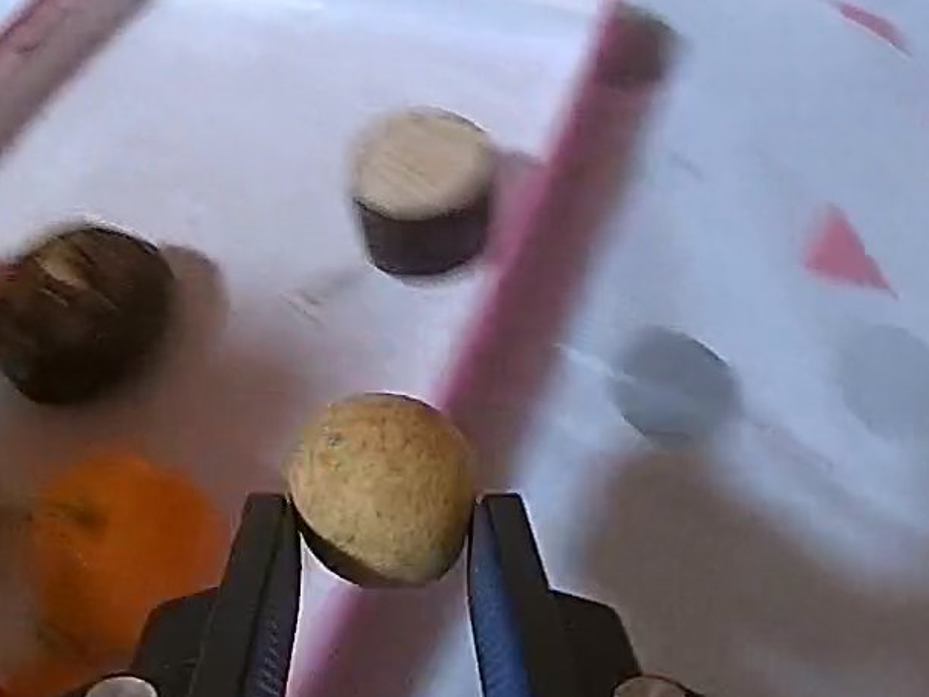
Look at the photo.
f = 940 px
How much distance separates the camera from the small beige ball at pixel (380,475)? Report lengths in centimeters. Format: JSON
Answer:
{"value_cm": 11}
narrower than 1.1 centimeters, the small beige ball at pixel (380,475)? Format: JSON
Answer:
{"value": false}
